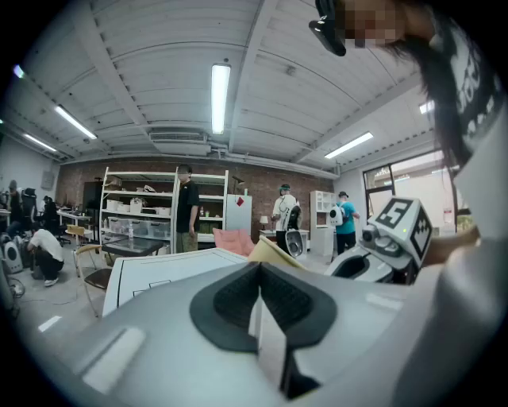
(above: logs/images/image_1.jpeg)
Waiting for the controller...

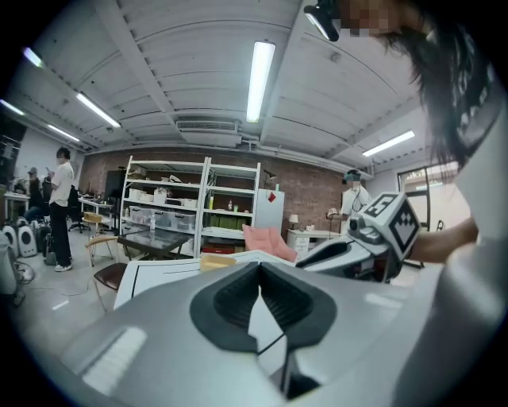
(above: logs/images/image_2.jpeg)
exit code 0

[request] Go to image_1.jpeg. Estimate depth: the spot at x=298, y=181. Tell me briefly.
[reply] 3.98 m, roughly.
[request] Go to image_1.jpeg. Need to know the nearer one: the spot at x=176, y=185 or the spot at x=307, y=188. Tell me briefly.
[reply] The spot at x=176, y=185 is the nearer one.
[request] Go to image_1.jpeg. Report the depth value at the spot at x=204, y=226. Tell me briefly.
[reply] It's 2.57 m away.
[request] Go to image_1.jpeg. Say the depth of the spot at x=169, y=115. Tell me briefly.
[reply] It's about 1.86 m away.
